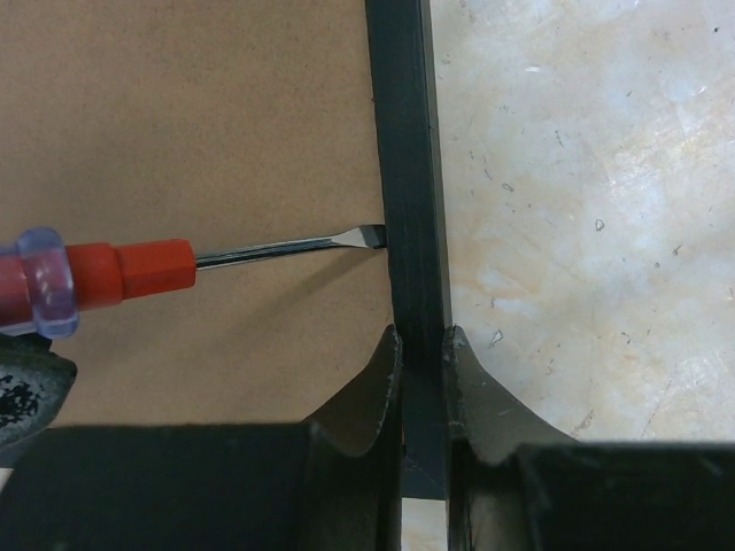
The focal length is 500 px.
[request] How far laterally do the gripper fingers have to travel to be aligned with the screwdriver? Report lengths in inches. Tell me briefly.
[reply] The lateral move that lines the hand up with the screwdriver is 3 inches left.
